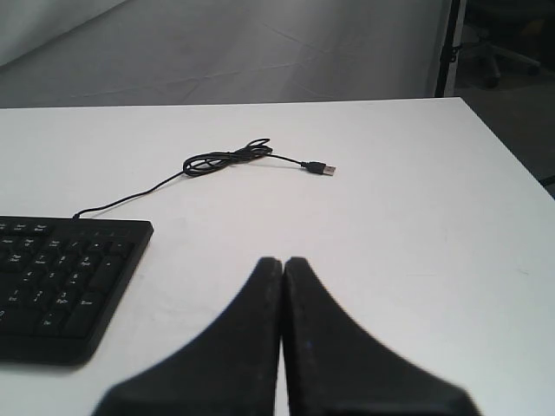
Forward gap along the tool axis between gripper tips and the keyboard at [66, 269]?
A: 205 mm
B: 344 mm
A
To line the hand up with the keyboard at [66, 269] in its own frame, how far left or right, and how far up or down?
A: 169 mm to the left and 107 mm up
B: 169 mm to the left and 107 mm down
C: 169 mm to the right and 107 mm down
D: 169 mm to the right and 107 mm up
B
